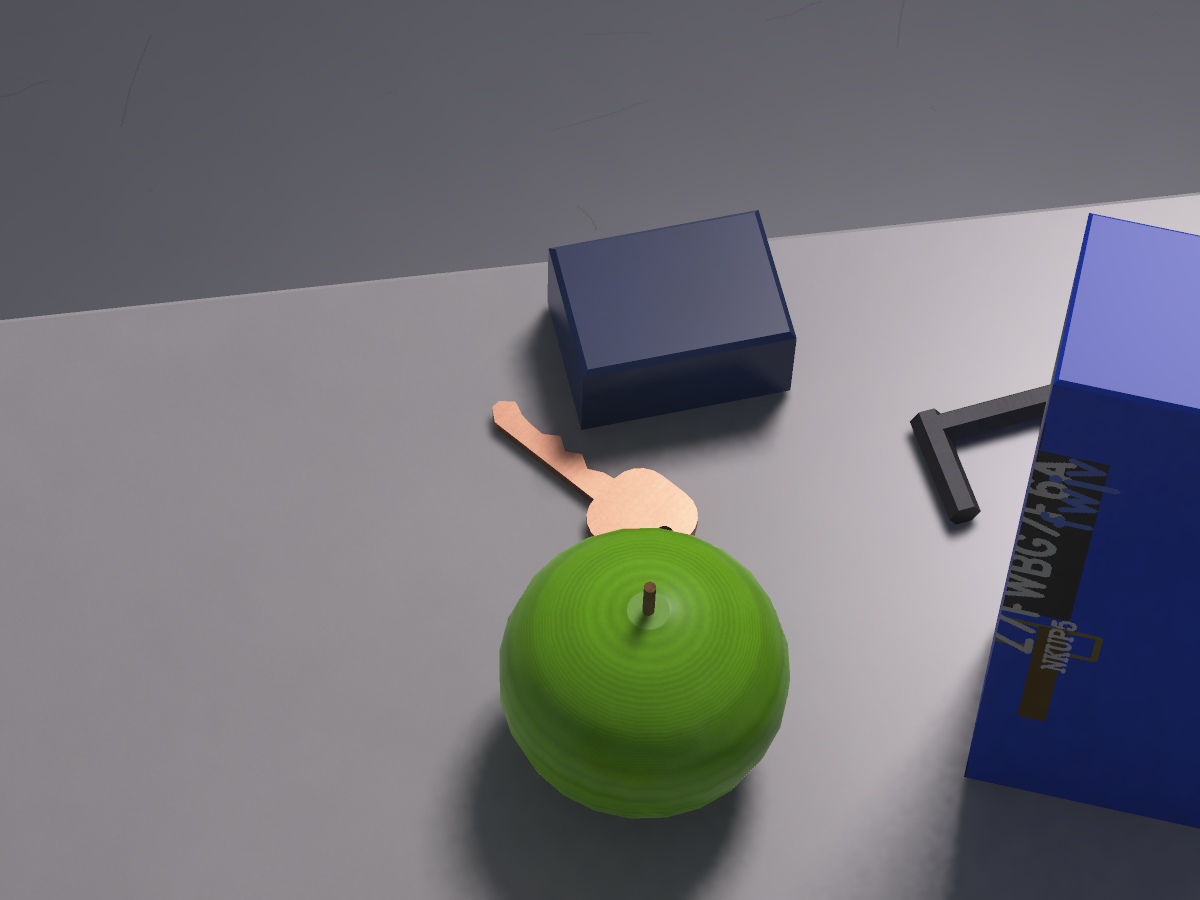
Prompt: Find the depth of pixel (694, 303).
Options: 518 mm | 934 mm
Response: 934 mm

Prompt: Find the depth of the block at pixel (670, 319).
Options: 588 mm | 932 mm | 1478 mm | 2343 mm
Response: 932 mm

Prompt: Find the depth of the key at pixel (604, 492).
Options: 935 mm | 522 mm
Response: 935 mm

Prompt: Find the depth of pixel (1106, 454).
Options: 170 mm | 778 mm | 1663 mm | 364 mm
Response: 778 mm

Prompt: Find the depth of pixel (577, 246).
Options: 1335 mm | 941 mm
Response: 941 mm

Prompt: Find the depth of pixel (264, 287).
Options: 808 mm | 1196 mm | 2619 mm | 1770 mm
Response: 1770 mm

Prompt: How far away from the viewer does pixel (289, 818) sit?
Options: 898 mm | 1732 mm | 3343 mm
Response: 898 mm

